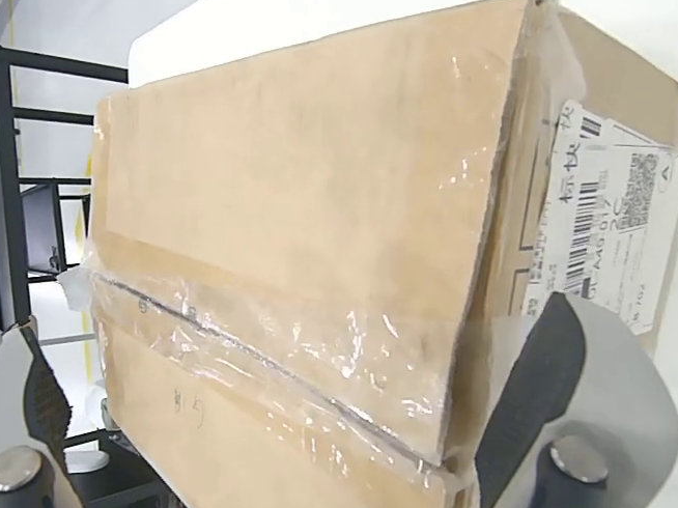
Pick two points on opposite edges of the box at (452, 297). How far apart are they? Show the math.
Actual size ≈ 35.4 cm
Opposite edges: (108, 389), (674, 238)
Size in the image = √((674 - 108)² + (389 - 238)²) = 586 px
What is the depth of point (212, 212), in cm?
24.5
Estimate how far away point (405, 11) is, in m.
0.33
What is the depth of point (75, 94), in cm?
245.4
